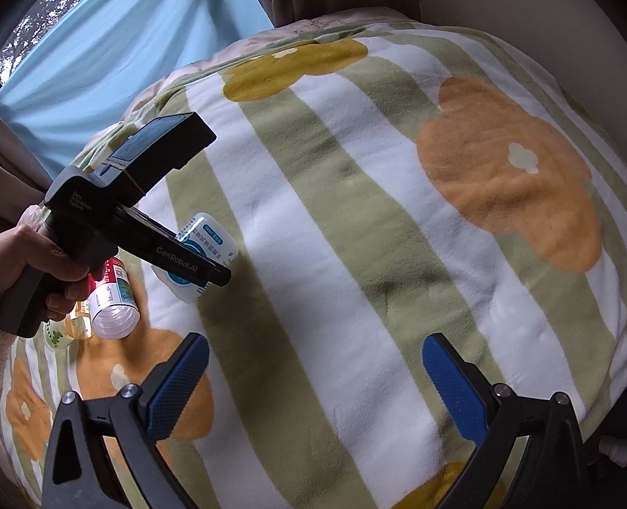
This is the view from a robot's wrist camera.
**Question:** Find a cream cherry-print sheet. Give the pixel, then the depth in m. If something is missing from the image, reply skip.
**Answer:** skip

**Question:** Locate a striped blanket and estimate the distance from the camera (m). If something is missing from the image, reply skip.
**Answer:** (x=355, y=230), 0.224 m

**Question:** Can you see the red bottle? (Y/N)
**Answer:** Y

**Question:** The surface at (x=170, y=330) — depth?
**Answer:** 0.228 m

